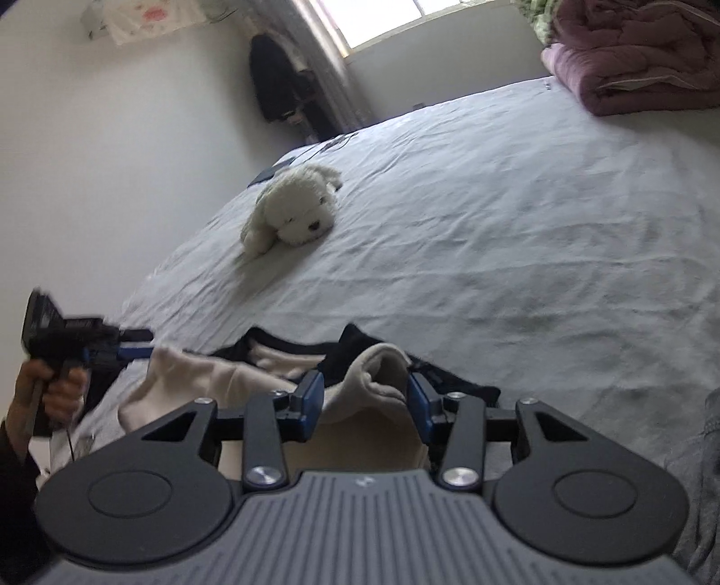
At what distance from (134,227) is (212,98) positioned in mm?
1096

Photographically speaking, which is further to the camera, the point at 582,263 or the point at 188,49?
the point at 188,49

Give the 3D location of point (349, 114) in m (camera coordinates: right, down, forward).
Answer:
(-0.103, -1.398, 2.271)

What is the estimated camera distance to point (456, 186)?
18.30 inches

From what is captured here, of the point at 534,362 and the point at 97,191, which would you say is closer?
the point at 534,362

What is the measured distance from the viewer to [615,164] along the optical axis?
0.31 m

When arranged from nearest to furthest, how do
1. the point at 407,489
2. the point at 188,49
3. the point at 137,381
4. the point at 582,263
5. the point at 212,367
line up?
the point at 407,489 → the point at 582,263 → the point at 212,367 → the point at 137,381 → the point at 188,49

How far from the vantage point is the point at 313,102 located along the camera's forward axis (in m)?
2.29

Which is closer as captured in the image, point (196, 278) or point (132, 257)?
point (196, 278)

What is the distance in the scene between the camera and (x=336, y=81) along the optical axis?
6.868 ft

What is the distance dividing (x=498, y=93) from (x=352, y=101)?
156.9 centimetres

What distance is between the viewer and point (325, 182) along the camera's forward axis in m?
0.56

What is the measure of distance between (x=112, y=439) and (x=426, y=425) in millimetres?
511

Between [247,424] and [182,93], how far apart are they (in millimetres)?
2497

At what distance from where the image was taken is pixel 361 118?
2.27 m

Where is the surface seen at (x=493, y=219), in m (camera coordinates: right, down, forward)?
(0.148, -0.090, 0.353)

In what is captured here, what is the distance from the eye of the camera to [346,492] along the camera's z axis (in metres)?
0.05

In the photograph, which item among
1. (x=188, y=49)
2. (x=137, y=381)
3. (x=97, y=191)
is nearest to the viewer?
(x=137, y=381)

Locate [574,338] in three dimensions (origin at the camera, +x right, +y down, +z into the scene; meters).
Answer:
(0.145, 0.027, 0.195)

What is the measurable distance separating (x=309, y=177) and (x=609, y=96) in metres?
0.61

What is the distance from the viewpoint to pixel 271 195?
1.777 feet

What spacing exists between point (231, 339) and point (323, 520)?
41.1 cm

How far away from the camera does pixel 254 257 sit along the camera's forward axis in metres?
0.62
